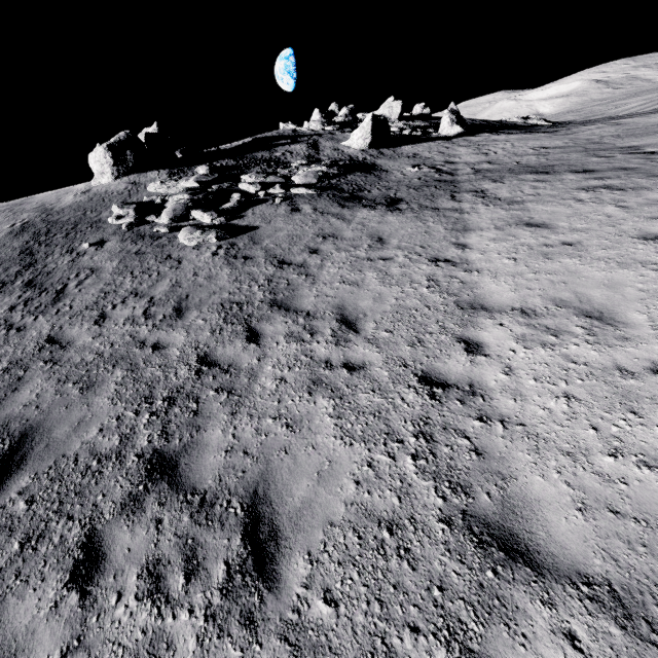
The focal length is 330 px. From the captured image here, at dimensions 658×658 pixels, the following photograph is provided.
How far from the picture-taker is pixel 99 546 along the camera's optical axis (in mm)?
3773

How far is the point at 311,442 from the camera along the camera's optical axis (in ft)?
14.7

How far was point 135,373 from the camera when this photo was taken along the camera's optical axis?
6.26 metres

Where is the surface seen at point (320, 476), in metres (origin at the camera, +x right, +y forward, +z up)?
(-0.11, 4.05, -1.82)

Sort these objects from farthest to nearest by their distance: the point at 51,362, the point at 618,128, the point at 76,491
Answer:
1. the point at 618,128
2. the point at 51,362
3. the point at 76,491

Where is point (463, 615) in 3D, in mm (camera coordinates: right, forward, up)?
(1135, 2783, -2422)

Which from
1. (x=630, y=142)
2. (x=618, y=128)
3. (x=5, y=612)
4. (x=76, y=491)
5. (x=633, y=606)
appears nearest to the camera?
(x=633, y=606)

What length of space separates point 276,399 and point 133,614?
2859mm

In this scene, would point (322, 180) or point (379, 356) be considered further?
point (322, 180)

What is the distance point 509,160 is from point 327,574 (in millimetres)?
17831

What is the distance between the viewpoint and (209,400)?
5.48 meters

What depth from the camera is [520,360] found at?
4.94 meters

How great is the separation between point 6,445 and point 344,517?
5.44m

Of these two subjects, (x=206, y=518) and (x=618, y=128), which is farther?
(x=618, y=128)

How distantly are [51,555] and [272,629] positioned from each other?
2.78 m

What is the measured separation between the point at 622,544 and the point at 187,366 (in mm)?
6384

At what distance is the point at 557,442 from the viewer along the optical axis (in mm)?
3826

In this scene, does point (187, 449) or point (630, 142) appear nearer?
point (187, 449)

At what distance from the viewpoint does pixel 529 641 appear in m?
2.59

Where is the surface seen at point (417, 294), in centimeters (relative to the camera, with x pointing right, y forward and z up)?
(190, 703, 74)

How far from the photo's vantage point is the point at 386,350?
577 cm

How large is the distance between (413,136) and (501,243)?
74.4 feet

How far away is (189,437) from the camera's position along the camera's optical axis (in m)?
4.90
